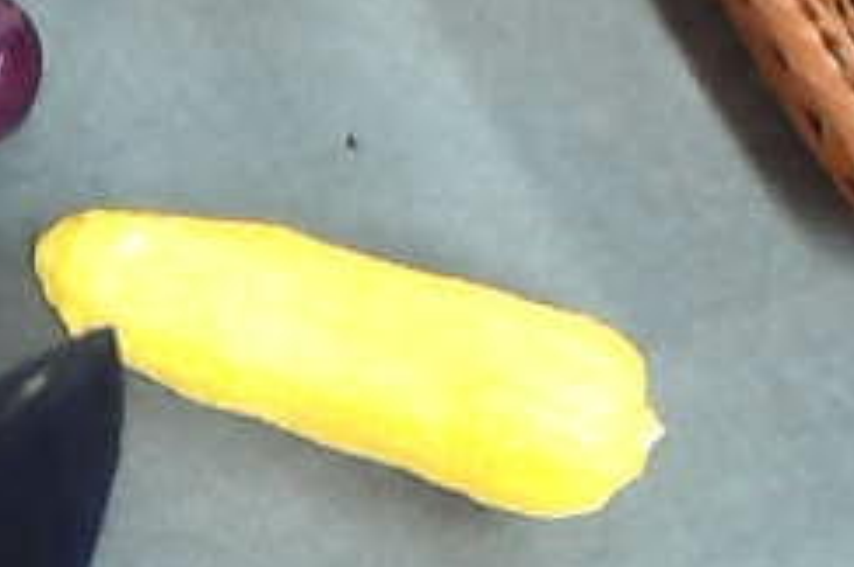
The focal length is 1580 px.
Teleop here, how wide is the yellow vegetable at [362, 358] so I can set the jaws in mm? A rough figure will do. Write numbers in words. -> Forty millimetres
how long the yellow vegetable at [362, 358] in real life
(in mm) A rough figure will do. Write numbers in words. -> One hundred thirty-five millimetres
